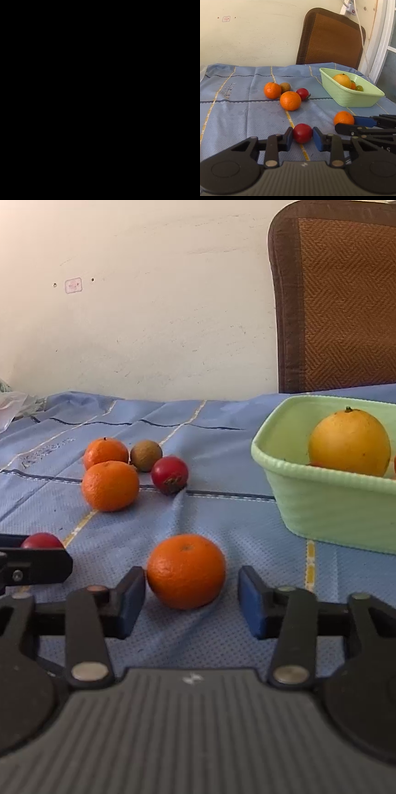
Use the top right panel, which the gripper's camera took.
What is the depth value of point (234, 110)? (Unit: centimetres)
about 18.7 cm

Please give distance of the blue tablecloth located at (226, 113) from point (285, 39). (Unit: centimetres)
about 37.0 cm

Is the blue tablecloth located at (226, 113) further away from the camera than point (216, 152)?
yes

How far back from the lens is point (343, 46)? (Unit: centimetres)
about 48.6 cm

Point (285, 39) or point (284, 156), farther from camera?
point (285, 39)

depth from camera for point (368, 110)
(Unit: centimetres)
about 26.2 cm

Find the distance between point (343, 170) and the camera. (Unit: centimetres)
about 5.0 cm

